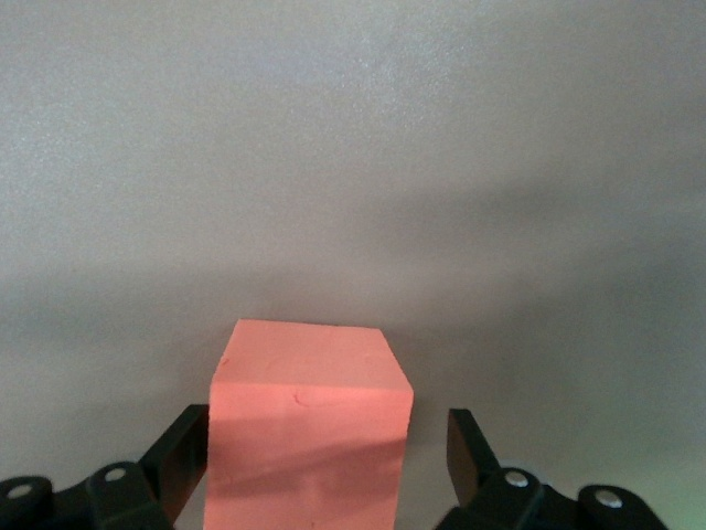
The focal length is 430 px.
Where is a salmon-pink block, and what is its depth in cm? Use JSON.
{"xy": [312, 400], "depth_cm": 12.9}
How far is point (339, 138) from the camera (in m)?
0.171
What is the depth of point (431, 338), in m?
0.194
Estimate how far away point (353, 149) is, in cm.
17.3
